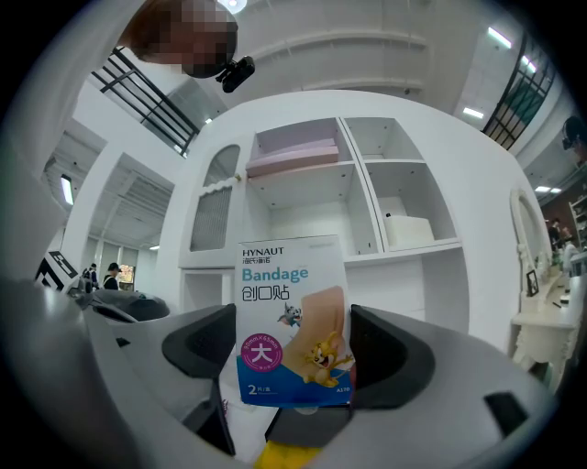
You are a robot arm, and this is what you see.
* **pixel of the package:** (293, 321)
* **range to the point at (319, 181):** 50.5 cm
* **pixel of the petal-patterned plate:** not found
* **the point at (402, 185) to the point at (272, 176) straight line:** 54.7 cm
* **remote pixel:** not in this picture
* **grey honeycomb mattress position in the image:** not in frame
